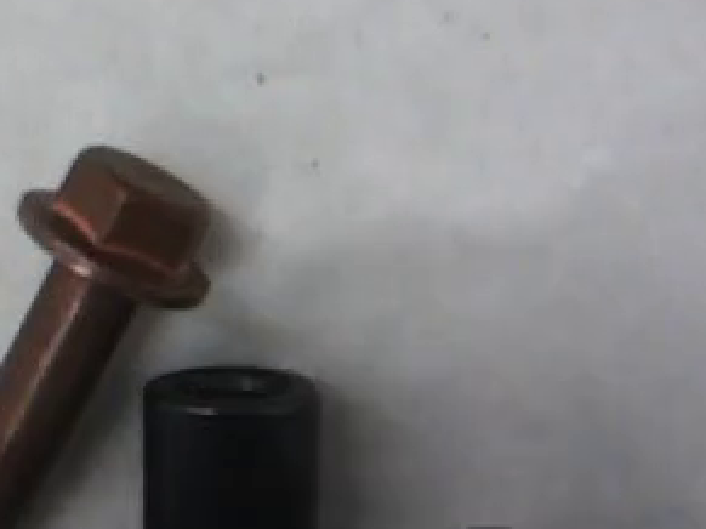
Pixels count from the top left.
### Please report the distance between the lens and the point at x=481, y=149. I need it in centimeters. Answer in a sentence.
The point at x=481, y=149 lies at roughly 12.8 cm from the camera.

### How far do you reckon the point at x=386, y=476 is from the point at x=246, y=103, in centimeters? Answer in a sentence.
The Euclidean distance from the point at x=386, y=476 to the point at x=246, y=103 measures 4.4 cm.

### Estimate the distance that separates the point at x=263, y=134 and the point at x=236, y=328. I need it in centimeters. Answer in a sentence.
From the point at x=263, y=134 to the point at x=236, y=328 it is 2.2 cm.

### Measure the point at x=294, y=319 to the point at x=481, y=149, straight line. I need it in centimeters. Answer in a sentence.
The Euclidean distance from the point at x=294, y=319 to the point at x=481, y=149 measures 2.7 cm.

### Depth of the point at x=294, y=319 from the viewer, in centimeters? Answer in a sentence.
The distance between the lens and the point at x=294, y=319 is 13.1 cm.

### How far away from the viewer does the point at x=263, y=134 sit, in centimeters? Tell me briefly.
The camera depth at the point at x=263, y=134 is 12.8 cm.

